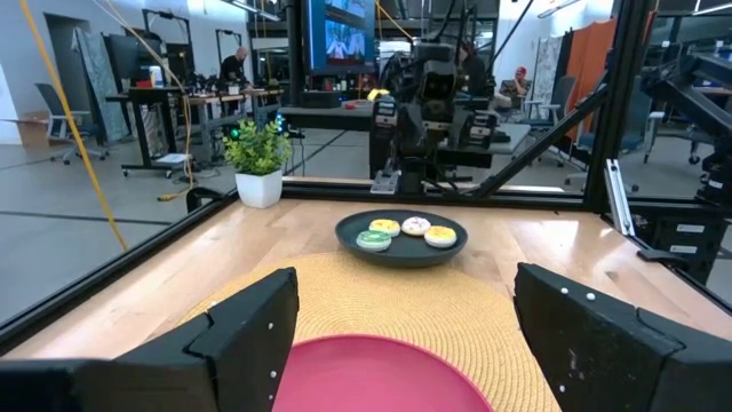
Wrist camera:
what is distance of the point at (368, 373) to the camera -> 312 mm
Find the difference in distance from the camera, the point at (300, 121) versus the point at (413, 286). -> 726 mm
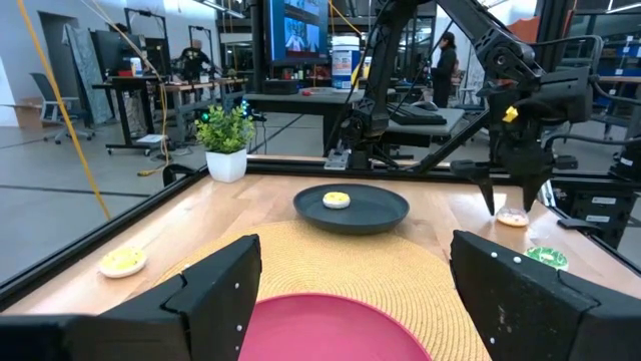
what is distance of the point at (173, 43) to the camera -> 4046 mm
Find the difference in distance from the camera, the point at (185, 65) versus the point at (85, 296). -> 3096 mm
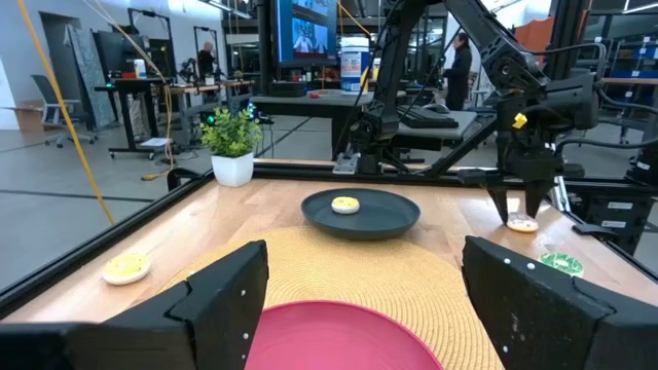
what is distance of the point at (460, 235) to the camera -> 521 mm
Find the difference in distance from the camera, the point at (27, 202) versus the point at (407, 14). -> 1944 mm
